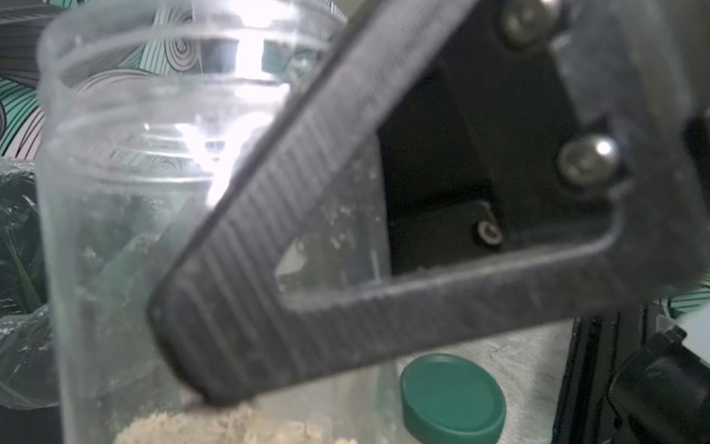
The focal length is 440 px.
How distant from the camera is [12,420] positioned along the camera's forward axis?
202 millimetres

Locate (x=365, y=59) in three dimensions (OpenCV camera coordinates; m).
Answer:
(0.001, -0.020, 0.064)

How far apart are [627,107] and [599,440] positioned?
1.611ft

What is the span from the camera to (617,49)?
7.3 cm

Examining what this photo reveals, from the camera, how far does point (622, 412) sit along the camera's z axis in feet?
1.346

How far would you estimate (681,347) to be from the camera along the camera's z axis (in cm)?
38.3

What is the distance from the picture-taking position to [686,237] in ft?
0.257

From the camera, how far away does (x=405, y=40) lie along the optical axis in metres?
0.065

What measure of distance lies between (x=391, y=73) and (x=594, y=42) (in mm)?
30

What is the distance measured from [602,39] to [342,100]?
0.038 metres

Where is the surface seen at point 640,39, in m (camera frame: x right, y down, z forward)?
(0.039, -0.024, 0.073)

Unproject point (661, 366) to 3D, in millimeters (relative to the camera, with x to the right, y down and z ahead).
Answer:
(235, 108, 386)

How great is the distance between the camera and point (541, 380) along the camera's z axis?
1.773ft

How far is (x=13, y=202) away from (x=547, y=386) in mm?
563

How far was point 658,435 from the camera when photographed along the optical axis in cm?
38.4

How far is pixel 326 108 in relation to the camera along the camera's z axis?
62mm
